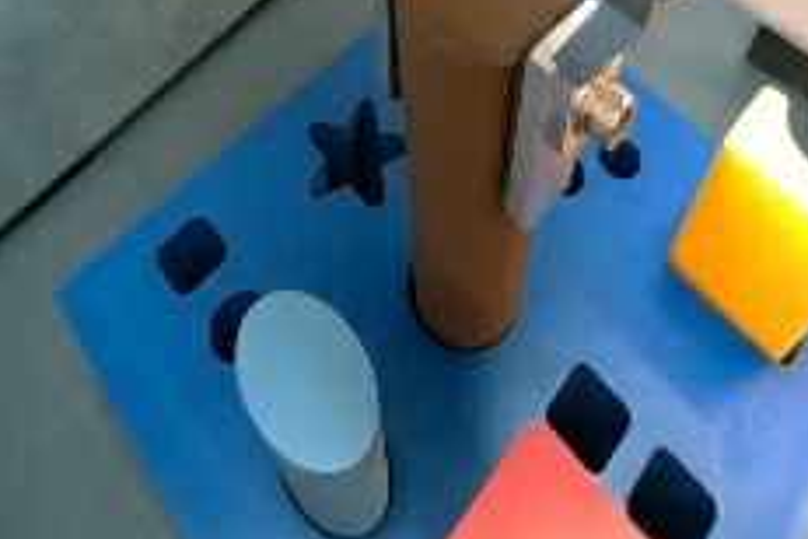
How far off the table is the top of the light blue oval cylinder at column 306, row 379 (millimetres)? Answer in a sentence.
Measured up from the table, the highest point of the light blue oval cylinder at column 306, row 379 is at 99 millimeters.
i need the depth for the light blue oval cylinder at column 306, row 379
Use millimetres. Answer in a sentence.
Looking through the camera, the light blue oval cylinder at column 306, row 379 is about 136 millimeters away.
